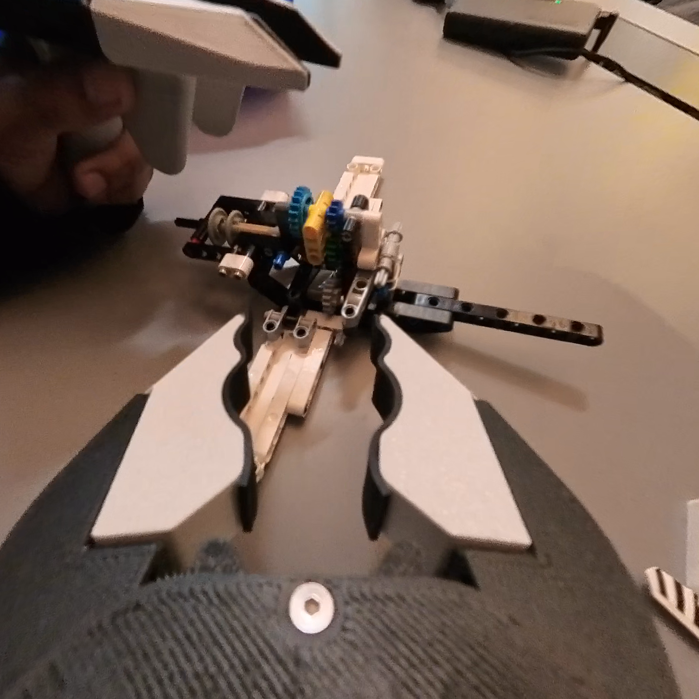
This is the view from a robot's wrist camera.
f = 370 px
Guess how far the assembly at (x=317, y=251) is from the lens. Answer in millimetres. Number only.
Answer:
170
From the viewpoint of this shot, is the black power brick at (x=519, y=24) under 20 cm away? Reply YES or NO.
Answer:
NO
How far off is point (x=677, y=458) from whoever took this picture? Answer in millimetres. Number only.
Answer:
188
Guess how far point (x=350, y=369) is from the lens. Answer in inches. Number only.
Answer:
7.5
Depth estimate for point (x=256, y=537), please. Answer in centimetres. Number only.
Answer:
14.7
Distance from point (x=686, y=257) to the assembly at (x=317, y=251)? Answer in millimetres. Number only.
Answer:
242
